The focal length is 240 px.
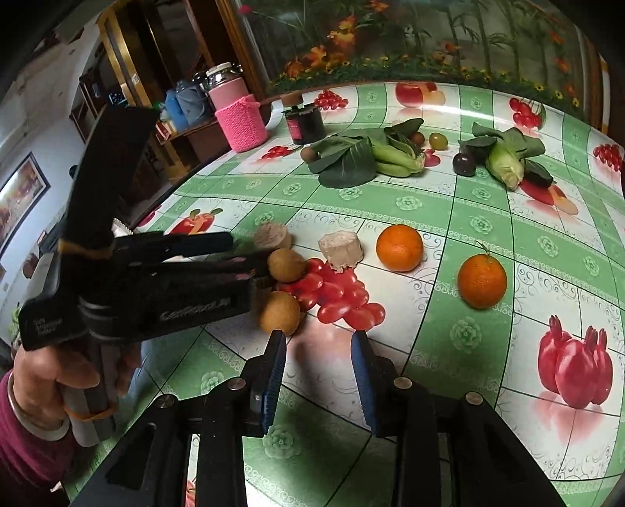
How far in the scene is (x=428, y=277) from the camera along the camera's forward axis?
144 mm

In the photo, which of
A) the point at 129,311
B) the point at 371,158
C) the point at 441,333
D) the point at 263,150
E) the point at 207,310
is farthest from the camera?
the point at 263,150

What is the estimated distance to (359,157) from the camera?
0.217 m

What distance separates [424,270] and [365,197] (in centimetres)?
9.7

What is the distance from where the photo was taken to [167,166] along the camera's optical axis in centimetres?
179.7

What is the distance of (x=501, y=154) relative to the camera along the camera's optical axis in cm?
16.8

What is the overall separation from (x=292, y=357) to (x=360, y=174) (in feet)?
0.617

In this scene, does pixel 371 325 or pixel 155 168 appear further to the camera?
pixel 155 168

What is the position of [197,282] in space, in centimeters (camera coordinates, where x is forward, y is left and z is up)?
(10.0, 5.3, -0.2)

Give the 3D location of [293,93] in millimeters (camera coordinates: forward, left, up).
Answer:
(284, 32, 278)

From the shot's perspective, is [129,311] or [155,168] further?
[155,168]

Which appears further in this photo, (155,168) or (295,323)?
(155,168)

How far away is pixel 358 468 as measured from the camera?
89mm

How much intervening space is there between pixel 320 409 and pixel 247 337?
0.223 ft

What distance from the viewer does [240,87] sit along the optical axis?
31.3cm

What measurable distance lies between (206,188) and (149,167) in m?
3.748

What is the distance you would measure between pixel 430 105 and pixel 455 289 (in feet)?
1.179

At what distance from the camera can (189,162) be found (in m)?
1.727

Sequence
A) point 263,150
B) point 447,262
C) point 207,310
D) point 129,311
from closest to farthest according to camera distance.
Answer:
point 129,311 < point 207,310 < point 447,262 < point 263,150

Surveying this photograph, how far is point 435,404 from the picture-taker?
0.226 feet

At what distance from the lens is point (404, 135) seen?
243 millimetres

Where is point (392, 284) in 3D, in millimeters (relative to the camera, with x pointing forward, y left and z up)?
(149, -50, -5)

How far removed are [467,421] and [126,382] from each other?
178mm
